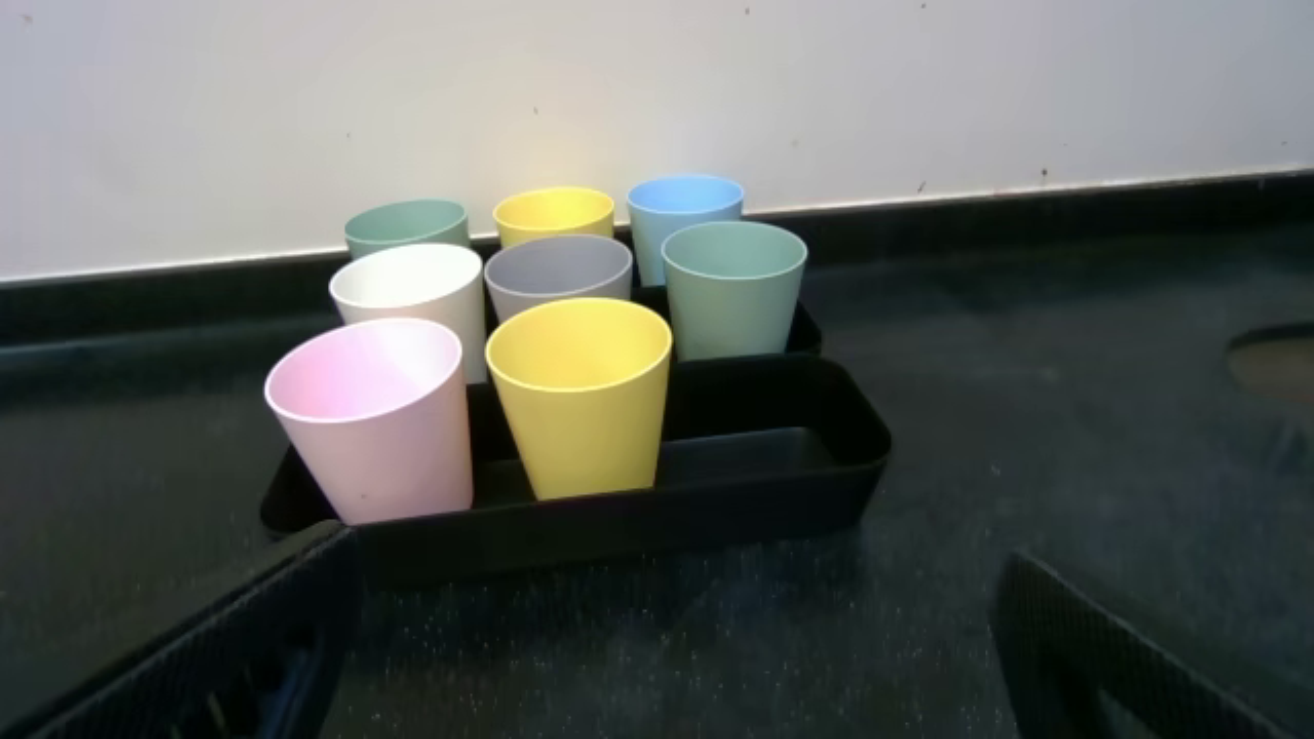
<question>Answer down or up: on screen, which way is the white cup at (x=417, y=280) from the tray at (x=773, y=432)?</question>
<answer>up</answer>
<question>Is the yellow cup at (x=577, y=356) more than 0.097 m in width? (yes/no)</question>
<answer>no</answer>
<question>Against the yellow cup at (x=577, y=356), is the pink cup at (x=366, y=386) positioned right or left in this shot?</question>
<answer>left</answer>
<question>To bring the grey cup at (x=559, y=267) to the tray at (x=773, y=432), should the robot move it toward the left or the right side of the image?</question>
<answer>right</answer>
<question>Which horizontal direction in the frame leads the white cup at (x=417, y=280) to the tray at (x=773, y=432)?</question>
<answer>right</answer>
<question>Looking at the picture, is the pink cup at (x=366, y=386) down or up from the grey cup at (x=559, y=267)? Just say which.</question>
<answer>down</answer>
